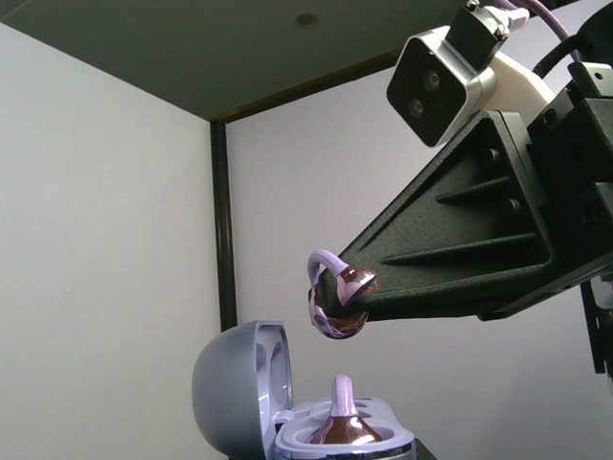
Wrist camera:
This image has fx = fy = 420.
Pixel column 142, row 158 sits 892 millimetres from the camera.
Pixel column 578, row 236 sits 117 millimetres from the camera.
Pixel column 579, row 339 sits 638 millimetres from the camera.
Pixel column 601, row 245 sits 110 millimetres from the camera.
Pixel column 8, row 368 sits 632 millimetres from the camera.
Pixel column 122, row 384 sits 772 millimetres from the camera.
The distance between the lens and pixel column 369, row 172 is 870 millimetres.
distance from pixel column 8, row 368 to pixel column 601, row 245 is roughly 755 millimetres
